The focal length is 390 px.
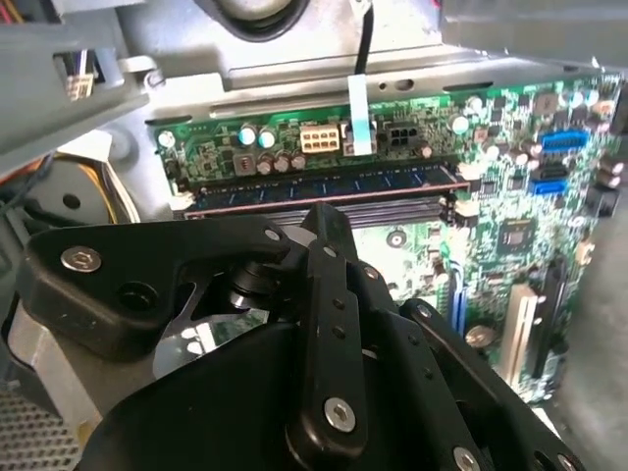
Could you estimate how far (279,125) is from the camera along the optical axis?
0.197 metres

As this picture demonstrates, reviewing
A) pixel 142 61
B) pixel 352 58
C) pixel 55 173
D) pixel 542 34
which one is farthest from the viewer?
pixel 55 173

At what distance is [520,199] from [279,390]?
7.91 inches

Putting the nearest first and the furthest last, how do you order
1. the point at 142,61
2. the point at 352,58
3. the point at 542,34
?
the point at 542,34
the point at 142,61
the point at 352,58

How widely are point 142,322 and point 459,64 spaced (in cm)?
19.6

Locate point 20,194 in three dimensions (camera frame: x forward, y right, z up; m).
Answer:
(0.224, -0.171, 0.023)

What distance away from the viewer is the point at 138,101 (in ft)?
0.590

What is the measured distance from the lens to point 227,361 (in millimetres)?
72

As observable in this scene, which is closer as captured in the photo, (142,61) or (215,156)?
(142,61)

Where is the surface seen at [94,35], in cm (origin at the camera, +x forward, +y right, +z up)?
(15.9, -9.1, 8.2)

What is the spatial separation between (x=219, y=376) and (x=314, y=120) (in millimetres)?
155

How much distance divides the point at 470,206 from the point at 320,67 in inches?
4.19

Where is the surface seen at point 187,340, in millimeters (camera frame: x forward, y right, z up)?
(232, -75, -64)

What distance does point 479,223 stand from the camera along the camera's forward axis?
22.8cm

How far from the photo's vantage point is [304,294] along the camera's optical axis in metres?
0.095

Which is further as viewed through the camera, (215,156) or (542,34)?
(215,156)

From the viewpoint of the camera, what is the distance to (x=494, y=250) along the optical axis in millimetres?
238

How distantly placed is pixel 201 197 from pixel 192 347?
0.316 ft

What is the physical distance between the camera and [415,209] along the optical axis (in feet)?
0.711

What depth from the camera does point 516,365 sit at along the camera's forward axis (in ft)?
0.883

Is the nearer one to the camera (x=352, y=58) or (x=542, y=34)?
(x=542, y=34)

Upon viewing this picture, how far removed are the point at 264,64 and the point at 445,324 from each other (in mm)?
156

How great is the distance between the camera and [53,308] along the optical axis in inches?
2.52
